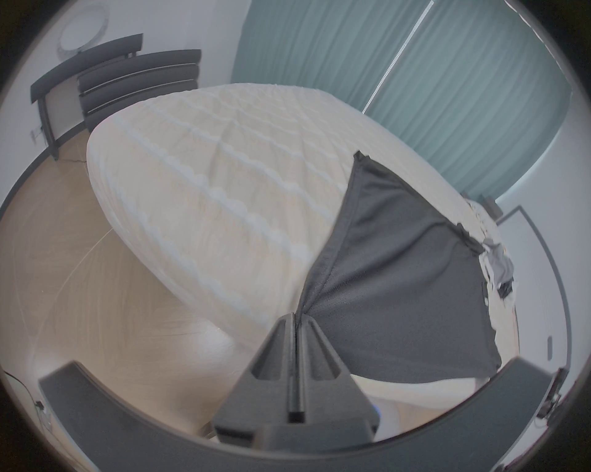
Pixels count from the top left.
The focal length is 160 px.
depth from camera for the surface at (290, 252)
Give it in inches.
Around 6.2 inches
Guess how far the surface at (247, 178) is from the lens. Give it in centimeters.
Around 18.8 centimeters
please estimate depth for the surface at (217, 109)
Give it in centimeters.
Around 27.0 centimeters
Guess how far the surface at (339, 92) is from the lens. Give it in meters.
Around 1.135 meters
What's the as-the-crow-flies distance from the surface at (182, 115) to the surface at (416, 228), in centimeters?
Around 49.2 centimeters
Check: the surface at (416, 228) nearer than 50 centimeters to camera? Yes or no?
Yes
